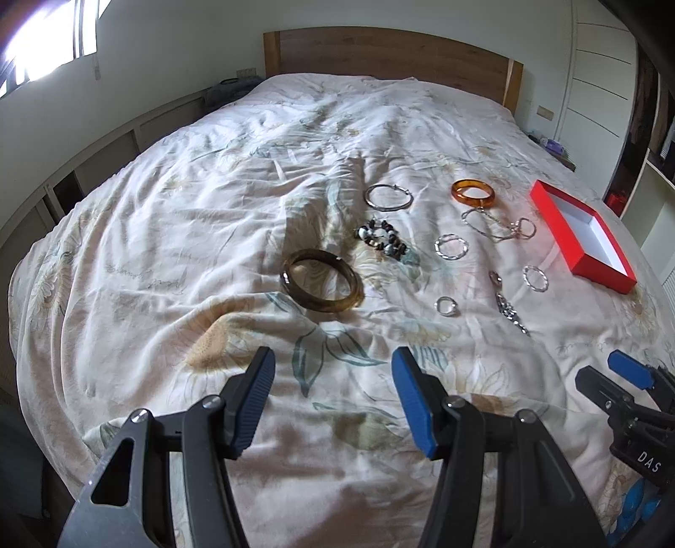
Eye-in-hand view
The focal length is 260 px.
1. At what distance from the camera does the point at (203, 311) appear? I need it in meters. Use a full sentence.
From the viewpoint of this photo, the point at (203, 311) is 0.186 meters away.
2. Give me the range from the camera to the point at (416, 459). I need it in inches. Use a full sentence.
Relative to the camera, the point at (416, 459) sits at a depth of 5.1 inches.
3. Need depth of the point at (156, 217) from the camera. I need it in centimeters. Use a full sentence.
In this image, the depth of the point at (156, 217) is roughly 29.8 centimeters.
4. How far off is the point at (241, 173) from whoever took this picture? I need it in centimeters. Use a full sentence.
The point at (241, 173) lies at roughly 35.4 centimeters from the camera.
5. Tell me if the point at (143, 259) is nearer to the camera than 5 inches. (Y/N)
N
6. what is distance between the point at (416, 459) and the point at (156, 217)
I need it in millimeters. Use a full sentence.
The point at (416, 459) and the point at (156, 217) are 404 millimeters apart.
